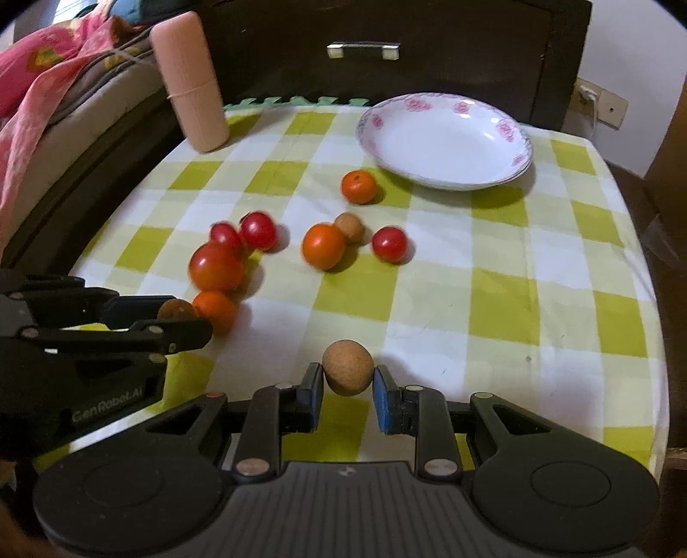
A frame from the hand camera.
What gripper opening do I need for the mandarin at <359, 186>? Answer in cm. 3.2
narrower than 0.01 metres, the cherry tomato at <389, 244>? Nope
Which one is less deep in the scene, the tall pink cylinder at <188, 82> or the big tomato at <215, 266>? big tomato
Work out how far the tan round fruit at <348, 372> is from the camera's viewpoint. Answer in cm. 13.7
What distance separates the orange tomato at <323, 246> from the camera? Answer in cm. 23.3
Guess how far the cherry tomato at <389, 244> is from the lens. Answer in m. 0.236
